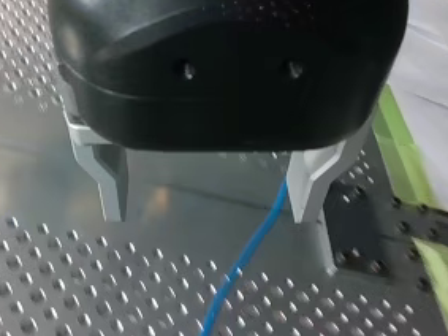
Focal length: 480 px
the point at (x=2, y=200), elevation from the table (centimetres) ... 0.0
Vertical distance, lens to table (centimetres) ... 26.9
